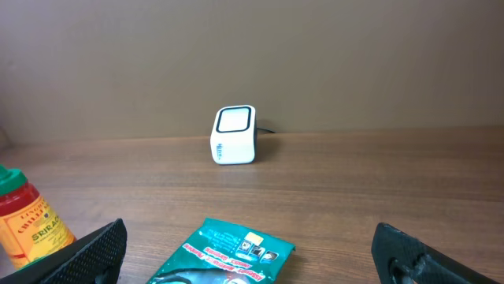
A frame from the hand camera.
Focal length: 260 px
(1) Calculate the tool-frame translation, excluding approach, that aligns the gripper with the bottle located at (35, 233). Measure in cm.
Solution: 22.9 cm left, 13.1 cm down
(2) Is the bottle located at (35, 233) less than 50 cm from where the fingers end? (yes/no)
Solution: yes
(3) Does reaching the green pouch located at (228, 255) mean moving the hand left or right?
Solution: left
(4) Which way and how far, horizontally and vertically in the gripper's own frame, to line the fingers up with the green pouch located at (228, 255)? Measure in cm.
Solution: 2.5 cm left, 17.5 cm down
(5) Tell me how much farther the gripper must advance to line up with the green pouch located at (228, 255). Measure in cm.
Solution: 14.5 cm
